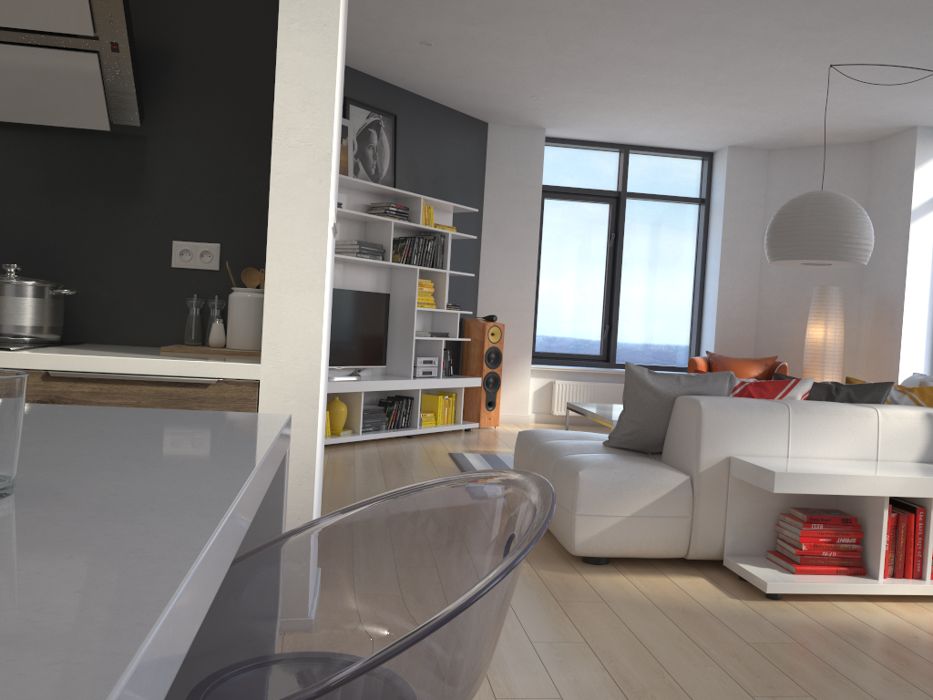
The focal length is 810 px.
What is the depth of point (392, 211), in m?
6.754
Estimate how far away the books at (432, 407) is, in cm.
721.9
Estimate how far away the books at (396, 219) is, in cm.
676.8
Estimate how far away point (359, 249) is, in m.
6.458
